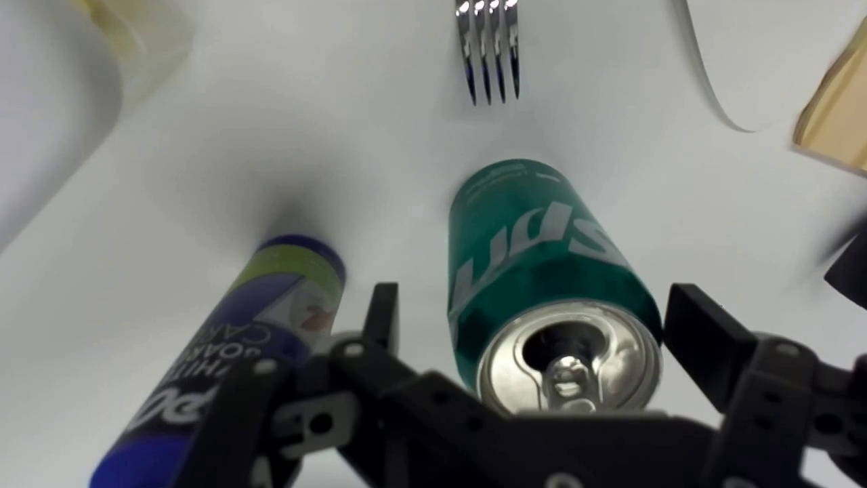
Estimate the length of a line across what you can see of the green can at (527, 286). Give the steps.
Physical span ≈ 6.4 cm
Opposite edges: (448, 286), (645, 286)
Span in pixels = 645 - 448 = 197 px
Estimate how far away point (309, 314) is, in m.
0.20
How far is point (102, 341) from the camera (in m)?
0.28
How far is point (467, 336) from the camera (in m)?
0.15
